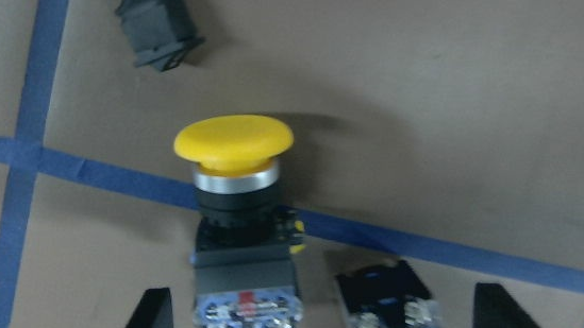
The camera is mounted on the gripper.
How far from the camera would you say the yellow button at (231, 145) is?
0.155 meters
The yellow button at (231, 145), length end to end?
0.038 meters
